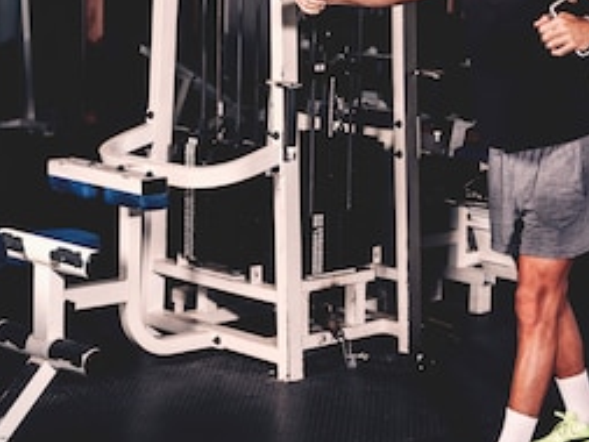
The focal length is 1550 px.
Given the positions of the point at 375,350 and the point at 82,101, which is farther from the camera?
the point at 82,101

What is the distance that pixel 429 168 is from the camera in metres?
5.57

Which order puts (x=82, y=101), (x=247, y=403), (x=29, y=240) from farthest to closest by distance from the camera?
1. (x=82, y=101)
2. (x=247, y=403)
3. (x=29, y=240)

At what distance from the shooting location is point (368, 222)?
4745 mm

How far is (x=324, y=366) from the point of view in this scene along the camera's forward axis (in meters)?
4.52

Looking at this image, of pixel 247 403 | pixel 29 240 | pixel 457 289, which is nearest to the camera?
pixel 29 240

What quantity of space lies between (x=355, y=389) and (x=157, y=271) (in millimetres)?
778

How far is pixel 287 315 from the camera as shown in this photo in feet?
14.2

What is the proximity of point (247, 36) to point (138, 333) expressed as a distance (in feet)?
3.04

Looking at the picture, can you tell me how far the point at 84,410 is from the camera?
4.11 meters

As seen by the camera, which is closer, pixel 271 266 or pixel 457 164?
pixel 271 266

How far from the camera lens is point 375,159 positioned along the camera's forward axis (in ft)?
15.5

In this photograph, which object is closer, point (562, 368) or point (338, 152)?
point (562, 368)

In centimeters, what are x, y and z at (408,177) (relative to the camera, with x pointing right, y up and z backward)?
(33, 13, -453)

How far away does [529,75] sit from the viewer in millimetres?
3318

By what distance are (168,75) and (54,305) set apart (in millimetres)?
1323

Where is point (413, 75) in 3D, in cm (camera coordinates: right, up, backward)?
(34, 42, -447)

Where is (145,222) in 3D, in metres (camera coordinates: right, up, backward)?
(-0.44, 0.00, -4.63)

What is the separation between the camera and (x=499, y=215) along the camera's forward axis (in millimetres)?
3449

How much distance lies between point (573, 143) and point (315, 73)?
1.22 metres

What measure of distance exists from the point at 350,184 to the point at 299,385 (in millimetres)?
659

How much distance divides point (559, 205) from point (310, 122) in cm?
127

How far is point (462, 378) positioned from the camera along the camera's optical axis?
4444 millimetres
